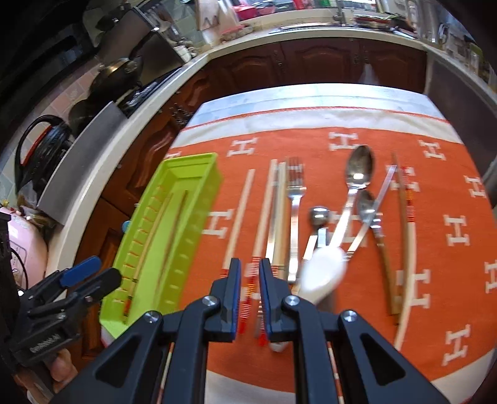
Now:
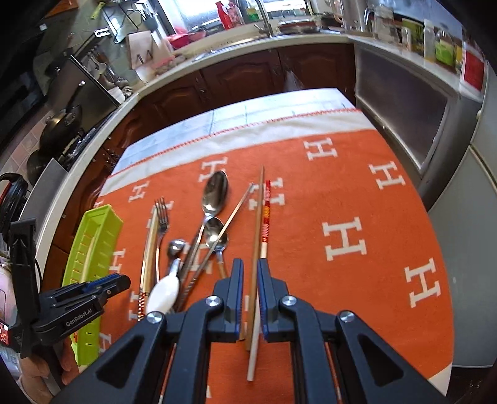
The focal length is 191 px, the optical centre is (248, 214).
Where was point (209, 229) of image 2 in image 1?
[363, 201]
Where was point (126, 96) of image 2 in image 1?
[192, 56]
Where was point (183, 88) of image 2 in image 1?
[259, 58]
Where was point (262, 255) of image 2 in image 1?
[411, 234]
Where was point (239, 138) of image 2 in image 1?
[360, 118]
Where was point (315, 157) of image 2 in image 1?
[431, 156]
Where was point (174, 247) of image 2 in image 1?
[318, 214]
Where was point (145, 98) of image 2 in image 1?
[215, 60]
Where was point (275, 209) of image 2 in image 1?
[413, 194]
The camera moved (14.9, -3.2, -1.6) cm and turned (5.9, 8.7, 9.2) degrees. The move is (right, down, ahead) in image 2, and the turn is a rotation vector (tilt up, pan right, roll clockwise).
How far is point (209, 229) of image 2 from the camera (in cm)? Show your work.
Same point in image 1: (363, 201)
Lens distortion: too large to triangulate
Depth ≈ 23.1 cm
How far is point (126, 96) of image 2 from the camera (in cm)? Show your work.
Same point in image 1: (192, 56)
Lens distortion: too large to triangulate
Depth ≈ 74.5 cm
